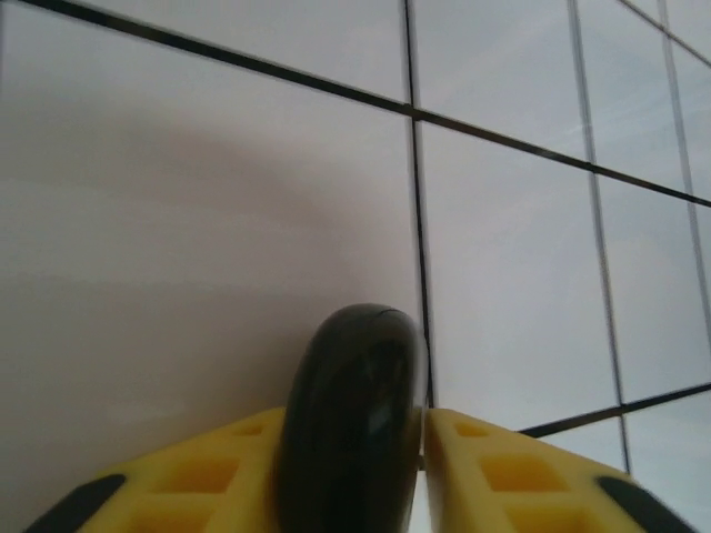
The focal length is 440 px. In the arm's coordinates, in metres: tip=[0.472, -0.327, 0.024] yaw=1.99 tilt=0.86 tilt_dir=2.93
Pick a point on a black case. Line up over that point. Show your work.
Black case: pixel (356, 355)
Spot straight below the gripper: (359, 428)
Error right in the picture ~ -0.010 m
Error up in the picture ~ 0.015 m
Picture right, in the arm's axes = (cos(yaw), sin(yaw)) = (cos(1.99), sin(1.99)) = (-0.407, 0.913)
Picture up, in the arm's axes = (-sin(yaw), cos(yaw)) = (-0.913, -0.407)
Move = error right * picture right + error up * picture up = -0.010 * (-0.407, 0.913) + 0.015 * (-0.913, -0.407) = (-0.010, -0.015) m
Target = tip + move = (0.472, -0.327) + (-0.010, -0.015) = (0.462, -0.342) m
Length of the move = sqrt((-0.010)**2 + (-0.015)**2) = 0.018 m
Lined up to begin with (within 0.02 m)? 0.018 < 0.02, so yes
